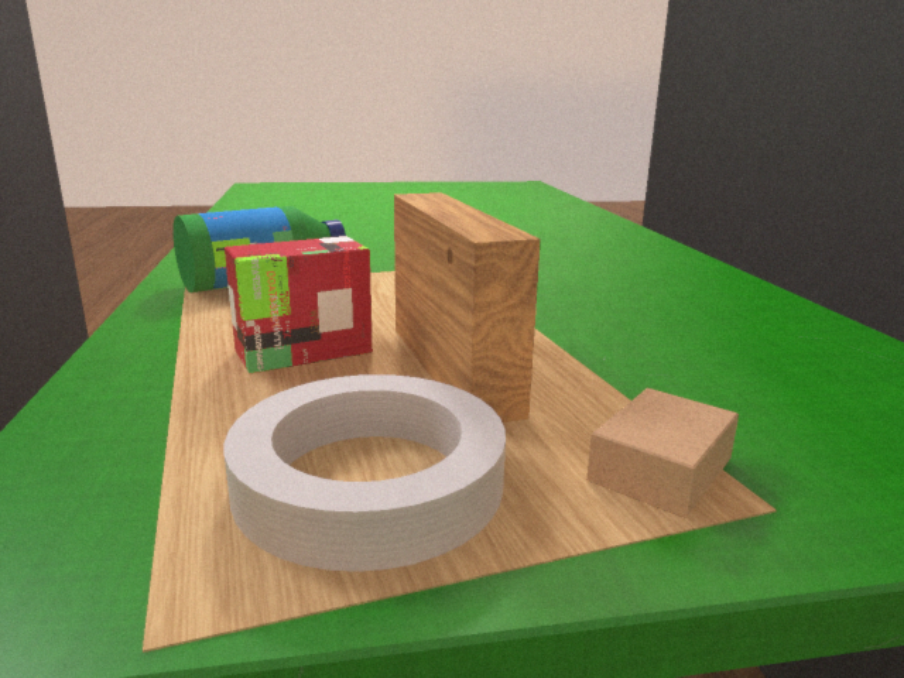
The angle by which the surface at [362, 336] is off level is 90°.
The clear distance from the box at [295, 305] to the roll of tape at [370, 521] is 8 centimeters.
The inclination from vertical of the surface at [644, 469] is 0°.
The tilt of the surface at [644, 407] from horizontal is 0°.
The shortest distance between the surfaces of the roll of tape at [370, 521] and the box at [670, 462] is 4 centimeters.
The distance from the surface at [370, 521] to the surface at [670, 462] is 12 centimeters.
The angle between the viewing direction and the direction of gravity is 69°.
